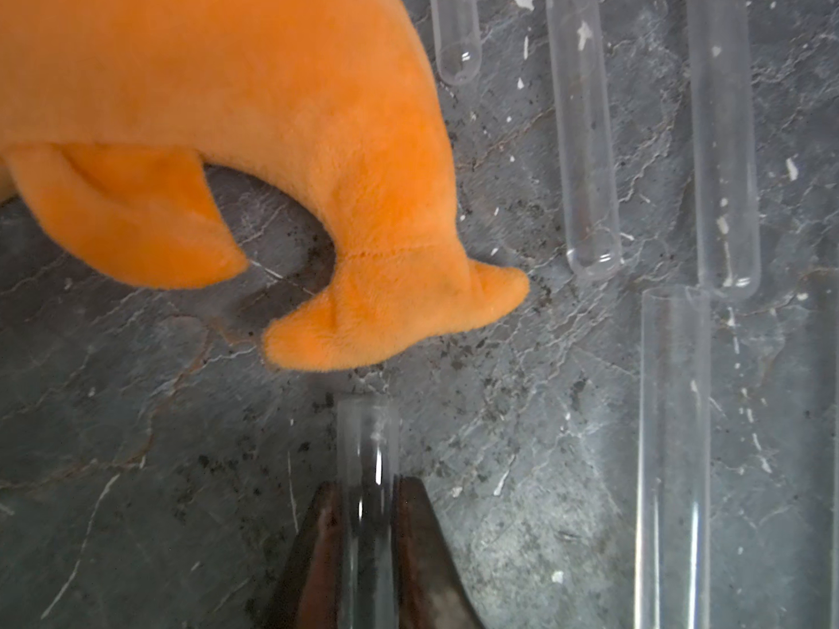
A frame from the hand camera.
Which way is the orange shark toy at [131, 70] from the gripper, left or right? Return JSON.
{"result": "left"}
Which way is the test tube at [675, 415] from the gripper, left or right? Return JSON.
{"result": "right"}
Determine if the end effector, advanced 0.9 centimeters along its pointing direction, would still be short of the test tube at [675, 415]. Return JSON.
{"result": true}
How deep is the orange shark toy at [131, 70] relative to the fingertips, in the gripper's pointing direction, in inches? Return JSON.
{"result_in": 0.5}
